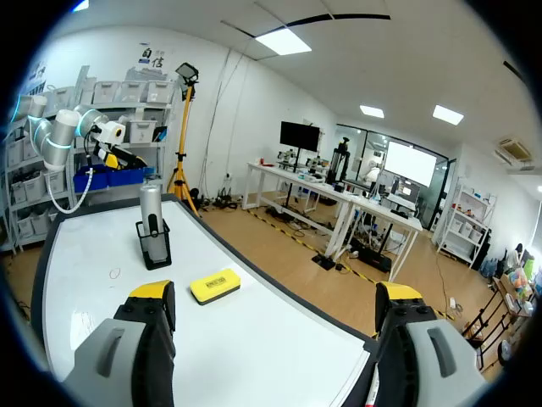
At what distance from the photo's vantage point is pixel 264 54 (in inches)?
85.03

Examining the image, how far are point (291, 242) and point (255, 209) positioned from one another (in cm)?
100.2

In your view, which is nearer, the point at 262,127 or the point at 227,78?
the point at 227,78

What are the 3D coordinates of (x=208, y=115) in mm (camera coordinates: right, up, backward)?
(-995, 1368, -2287)

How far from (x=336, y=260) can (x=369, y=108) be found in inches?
151.14

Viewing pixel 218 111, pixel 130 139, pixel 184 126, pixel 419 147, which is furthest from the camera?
pixel 419 147

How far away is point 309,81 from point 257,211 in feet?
9.572

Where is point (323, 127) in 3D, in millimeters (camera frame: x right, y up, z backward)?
(1465, 2407, -4877)

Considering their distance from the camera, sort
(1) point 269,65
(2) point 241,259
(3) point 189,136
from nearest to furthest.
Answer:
(2) point 241,259
(3) point 189,136
(1) point 269,65

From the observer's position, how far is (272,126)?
336.0cm

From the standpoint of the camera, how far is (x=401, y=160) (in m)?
1.594

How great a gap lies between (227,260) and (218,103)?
2651mm

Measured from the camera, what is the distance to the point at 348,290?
146.9 cm

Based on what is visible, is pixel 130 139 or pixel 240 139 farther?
pixel 240 139

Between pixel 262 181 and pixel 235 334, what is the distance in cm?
271.2

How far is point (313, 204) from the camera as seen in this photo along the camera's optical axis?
3740mm

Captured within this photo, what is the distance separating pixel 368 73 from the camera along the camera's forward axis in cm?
197.6

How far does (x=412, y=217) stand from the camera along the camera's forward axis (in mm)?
1529

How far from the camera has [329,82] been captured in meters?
2.863

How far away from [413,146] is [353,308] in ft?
17.203

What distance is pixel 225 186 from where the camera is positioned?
3.052 metres

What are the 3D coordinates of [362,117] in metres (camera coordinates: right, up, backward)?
(2.677, 2.752, -4.496)

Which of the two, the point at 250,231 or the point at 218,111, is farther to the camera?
the point at 218,111
